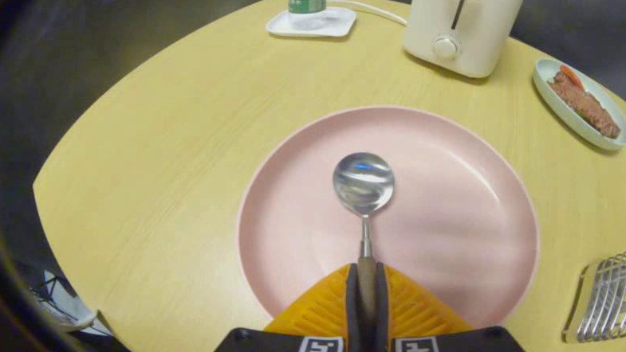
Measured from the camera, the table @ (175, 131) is 0.266 m away.
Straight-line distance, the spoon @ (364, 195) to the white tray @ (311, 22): 0.335 m.
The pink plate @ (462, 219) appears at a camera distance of 0.173 m.
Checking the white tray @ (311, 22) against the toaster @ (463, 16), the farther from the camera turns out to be the white tray.
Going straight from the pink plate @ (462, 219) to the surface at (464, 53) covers 0.225 m.
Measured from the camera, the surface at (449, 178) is 0.193 m away.
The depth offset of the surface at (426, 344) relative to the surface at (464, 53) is -0.177 m.
